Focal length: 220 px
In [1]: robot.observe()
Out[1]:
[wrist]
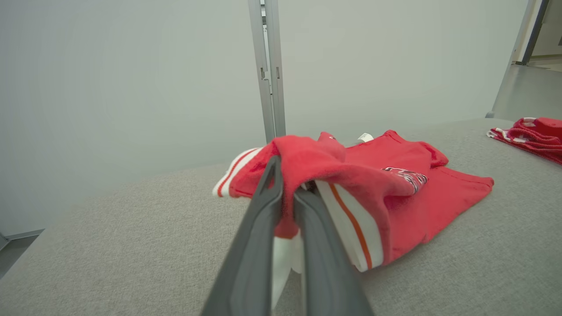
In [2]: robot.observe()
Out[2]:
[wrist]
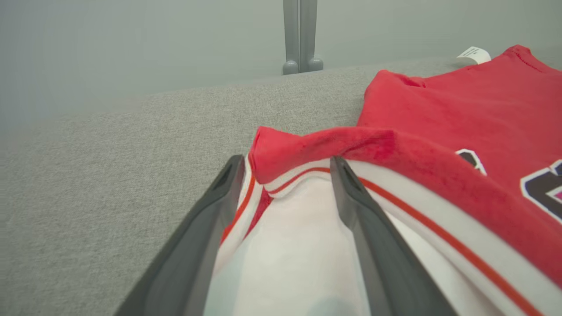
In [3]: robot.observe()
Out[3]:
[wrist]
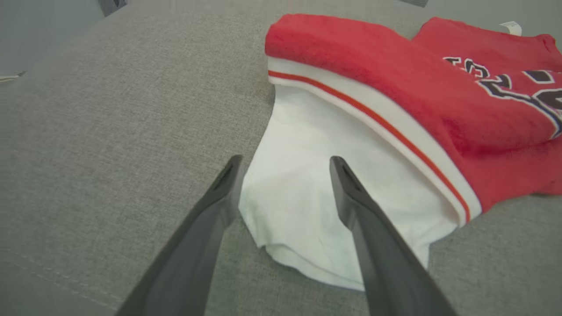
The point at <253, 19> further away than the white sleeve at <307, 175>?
yes
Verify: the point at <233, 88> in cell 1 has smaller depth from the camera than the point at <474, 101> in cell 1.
yes
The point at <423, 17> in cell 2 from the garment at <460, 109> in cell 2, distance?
49.4 centimetres
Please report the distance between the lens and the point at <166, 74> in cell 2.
51.8 centimetres
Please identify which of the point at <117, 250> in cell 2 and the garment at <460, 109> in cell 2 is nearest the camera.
the point at <117, 250> in cell 2
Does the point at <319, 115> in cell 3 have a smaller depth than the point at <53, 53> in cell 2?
yes
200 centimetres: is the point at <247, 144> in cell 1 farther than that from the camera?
no
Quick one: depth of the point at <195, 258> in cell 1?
24.5 centimetres
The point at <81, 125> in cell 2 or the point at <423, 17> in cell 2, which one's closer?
the point at <81, 125> in cell 2
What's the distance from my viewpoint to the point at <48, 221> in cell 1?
72.1 centimetres
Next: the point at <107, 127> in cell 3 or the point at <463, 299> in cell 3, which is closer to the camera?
the point at <463, 299> in cell 3
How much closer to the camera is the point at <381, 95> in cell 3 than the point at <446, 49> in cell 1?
62.5 centimetres
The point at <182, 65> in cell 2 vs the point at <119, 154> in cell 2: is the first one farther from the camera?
yes
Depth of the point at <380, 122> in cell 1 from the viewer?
82.7 centimetres
